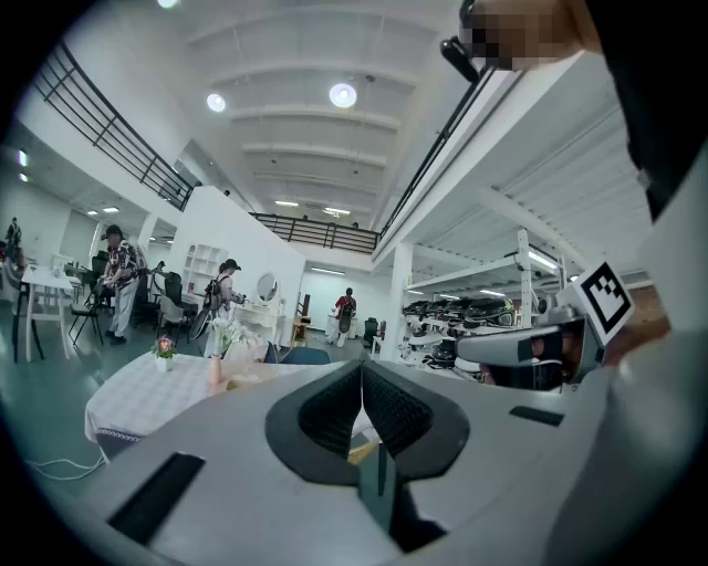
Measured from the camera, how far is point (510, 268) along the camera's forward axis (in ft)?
2.73

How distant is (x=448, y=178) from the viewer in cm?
140.5

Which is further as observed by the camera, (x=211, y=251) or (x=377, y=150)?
(x=377, y=150)

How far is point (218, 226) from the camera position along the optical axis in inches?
128.34

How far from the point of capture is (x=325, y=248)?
5208 millimetres

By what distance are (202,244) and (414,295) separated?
15.715 feet

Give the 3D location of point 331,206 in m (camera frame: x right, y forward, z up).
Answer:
(-1.072, 6.813, 3.244)

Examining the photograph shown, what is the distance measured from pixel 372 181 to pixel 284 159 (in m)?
3.28

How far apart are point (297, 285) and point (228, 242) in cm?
197.4

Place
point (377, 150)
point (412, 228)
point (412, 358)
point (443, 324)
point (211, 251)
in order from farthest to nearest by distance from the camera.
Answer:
point (377, 150) → point (211, 251) → point (412, 228) → point (412, 358) → point (443, 324)

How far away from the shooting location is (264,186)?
244.02 inches

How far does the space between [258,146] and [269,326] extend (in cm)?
584.2

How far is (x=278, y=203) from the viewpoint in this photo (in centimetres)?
694.4

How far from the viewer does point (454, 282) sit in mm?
1608

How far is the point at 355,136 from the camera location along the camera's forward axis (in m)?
3.96

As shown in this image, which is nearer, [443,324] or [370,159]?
[443,324]

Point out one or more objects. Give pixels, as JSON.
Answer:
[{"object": "table", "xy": [145, 392]}]

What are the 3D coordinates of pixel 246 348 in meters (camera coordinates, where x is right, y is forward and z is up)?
(-0.752, 0.975, -0.466)
